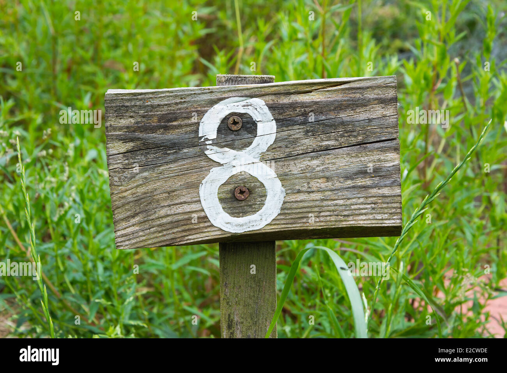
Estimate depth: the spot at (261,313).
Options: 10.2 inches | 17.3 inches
17.3 inches
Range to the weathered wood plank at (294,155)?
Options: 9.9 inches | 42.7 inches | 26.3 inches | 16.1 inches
16.1 inches
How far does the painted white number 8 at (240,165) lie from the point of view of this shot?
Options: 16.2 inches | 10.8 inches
16.2 inches
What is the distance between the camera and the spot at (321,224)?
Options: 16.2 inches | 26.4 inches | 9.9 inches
16.2 inches
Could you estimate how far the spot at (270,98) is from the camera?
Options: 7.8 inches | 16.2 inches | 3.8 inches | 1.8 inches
16.2 inches
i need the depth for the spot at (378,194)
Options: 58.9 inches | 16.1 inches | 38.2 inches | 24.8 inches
16.1 inches
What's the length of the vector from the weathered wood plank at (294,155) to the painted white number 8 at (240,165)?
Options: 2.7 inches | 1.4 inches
1.4 inches
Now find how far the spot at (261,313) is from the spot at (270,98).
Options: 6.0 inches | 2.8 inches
6.0 inches
